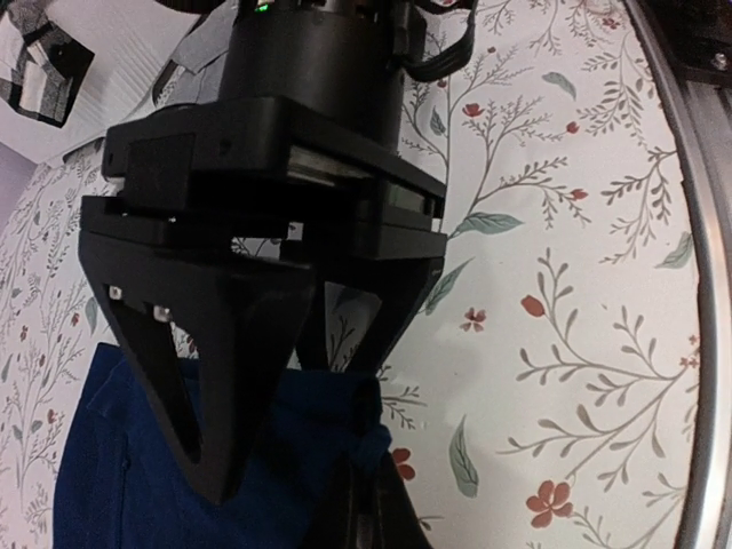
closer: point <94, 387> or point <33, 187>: point <94, 387>
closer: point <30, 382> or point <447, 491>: point <447, 491>
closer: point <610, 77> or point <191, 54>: point <610, 77>
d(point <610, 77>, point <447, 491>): 0.239 meters
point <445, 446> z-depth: 0.138 meters
